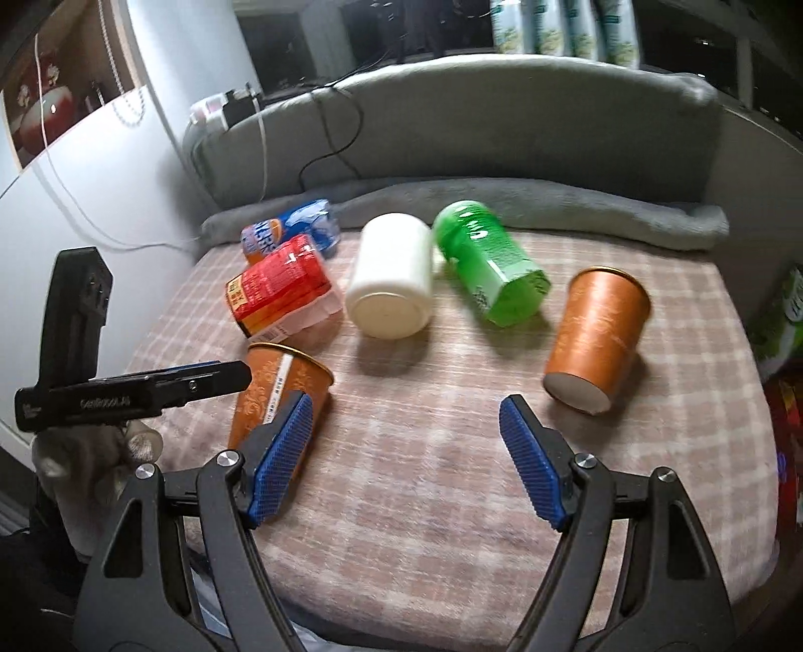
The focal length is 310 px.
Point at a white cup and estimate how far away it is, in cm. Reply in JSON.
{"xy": [389, 295], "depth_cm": 22.6}
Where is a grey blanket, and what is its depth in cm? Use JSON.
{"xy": [522, 202], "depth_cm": 31.3}
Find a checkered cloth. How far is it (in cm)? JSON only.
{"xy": [411, 533], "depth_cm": 16.1}
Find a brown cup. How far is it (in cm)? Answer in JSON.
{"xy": [606, 313], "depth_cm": 16.7}
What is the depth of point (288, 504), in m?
0.187
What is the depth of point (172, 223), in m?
0.474
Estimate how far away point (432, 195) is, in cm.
35.2
